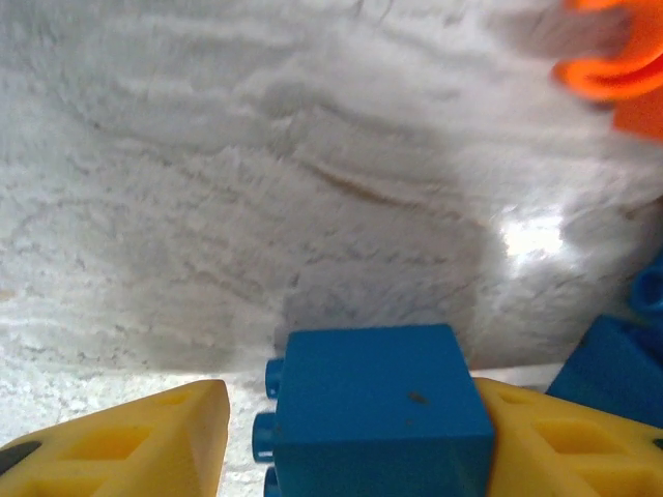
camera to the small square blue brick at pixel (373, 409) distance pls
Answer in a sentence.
In this image, the depth of the small square blue brick at pixel (373, 409) is roughly 7.2 cm.
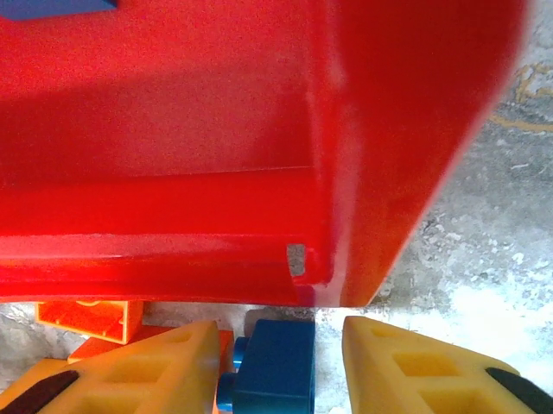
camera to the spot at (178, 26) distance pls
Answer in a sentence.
In this image, the depth of the spot at (178, 26) is roughly 8.9 cm.
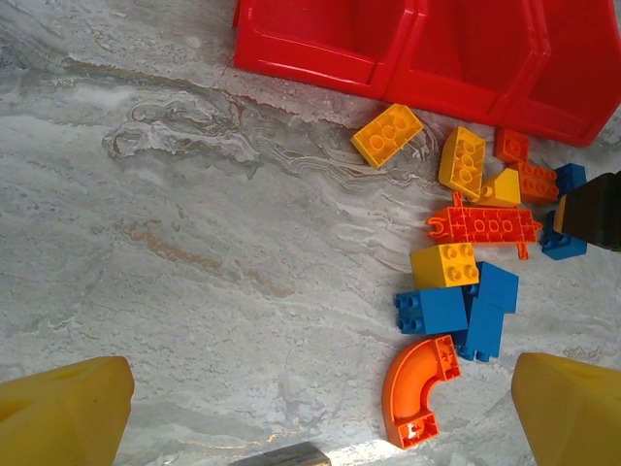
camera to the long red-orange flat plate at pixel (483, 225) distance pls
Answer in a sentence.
In this image, the depth of the long red-orange flat plate at pixel (483, 225) is roughly 32.2 cm.
